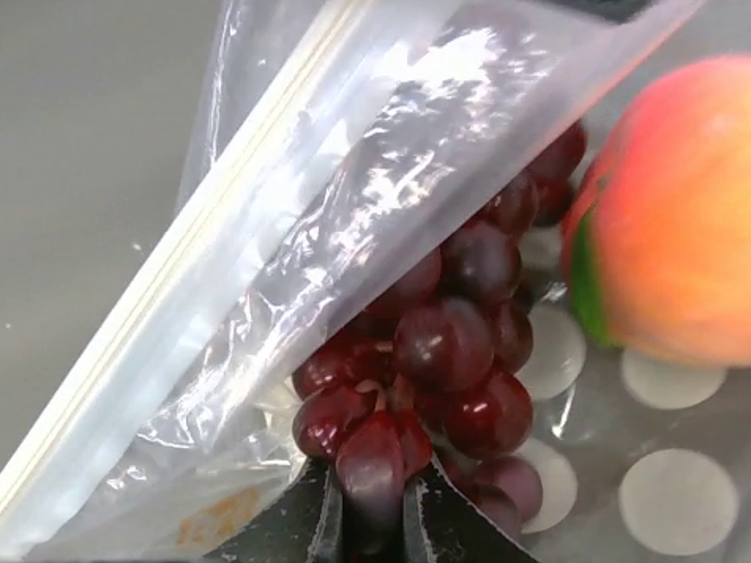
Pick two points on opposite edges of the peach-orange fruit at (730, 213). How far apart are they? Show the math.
True span ≈ 7.3 cm
Endpoints: (730, 55), (730, 365)
Span in pixels = 365 - 55 = 310 px
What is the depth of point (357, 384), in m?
0.128
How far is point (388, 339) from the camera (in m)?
0.136
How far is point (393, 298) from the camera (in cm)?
13.1
